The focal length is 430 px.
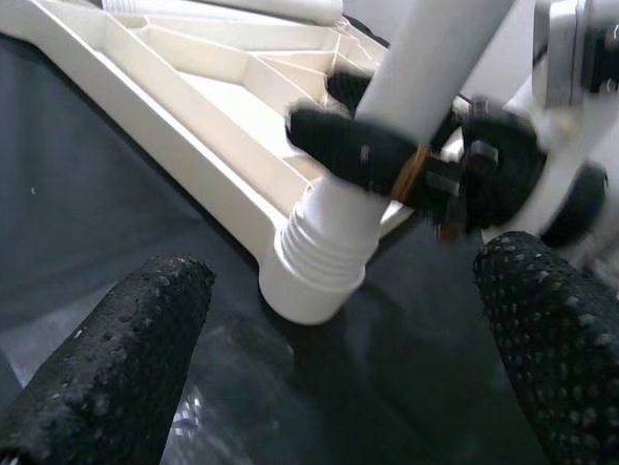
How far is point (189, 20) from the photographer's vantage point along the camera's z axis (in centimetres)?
39.9

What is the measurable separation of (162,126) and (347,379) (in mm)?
205

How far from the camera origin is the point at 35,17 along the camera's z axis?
32.5 centimetres

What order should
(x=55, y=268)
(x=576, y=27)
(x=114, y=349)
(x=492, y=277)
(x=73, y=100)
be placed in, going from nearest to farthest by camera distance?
(x=114, y=349), (x=492, y=277), (x=576, y=27), (x=55, y=268), (x=73, y=100)

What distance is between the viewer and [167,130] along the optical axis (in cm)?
29.0

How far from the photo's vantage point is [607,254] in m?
0.208

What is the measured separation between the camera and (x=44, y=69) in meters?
0.332

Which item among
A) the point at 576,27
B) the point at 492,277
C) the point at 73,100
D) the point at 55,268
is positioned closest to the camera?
the point at 492,277

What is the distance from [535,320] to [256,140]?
0.250 m

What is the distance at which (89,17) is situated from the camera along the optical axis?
1.120 feet

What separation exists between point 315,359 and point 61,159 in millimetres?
200

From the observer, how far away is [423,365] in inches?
10.04

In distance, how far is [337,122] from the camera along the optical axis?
0.189 metres

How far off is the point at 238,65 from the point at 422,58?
0.934 ft

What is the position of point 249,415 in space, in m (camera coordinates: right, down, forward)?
(-0.027, 0.083, 0.193)

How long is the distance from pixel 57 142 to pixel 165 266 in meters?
0.245

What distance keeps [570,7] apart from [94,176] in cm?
26.3

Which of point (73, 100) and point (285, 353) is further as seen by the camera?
point (73, 100)

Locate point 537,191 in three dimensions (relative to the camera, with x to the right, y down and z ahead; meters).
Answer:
(0.104, -0.019, 0.192)

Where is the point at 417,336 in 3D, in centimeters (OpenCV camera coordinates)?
(6.9, 6.7, 27.3)

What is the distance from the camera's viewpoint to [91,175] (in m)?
0.267

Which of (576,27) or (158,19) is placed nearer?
(576,27)

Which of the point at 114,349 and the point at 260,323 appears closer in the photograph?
the point at 114,349
